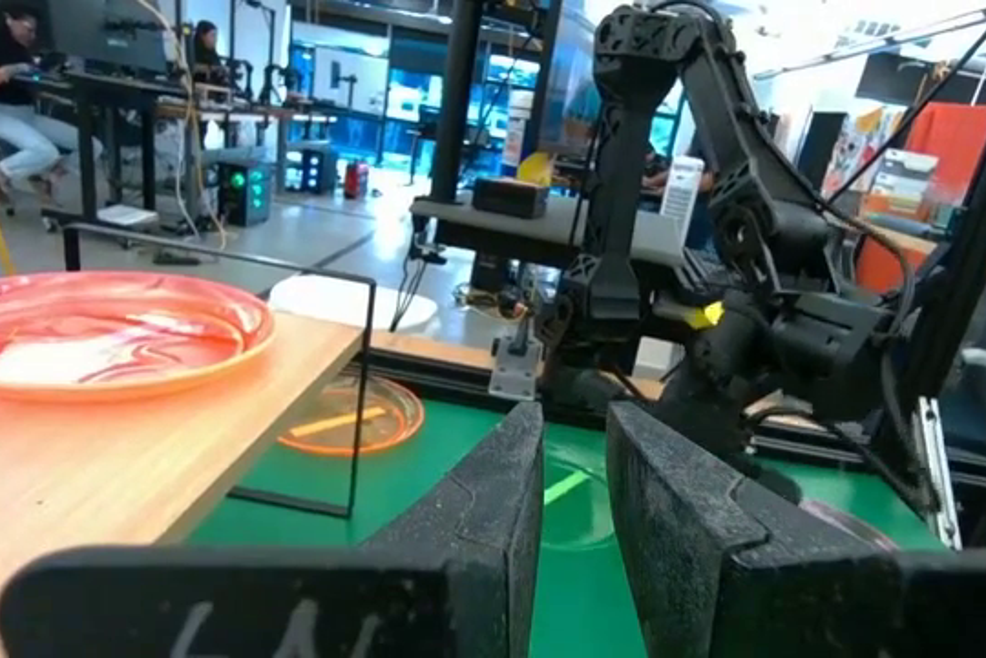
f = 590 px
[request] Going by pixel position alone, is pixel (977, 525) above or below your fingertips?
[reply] In the picture, pixel (977, 525) is below the fingertips.
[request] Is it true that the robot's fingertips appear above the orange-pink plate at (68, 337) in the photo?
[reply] No.
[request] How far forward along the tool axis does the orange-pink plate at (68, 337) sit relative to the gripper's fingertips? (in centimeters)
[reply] Approximately 17.4 cm.
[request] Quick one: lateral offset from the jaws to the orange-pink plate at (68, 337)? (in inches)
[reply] Around 9.3 in to the left.
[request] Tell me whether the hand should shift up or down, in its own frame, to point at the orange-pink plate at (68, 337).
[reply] The gripper should go down.
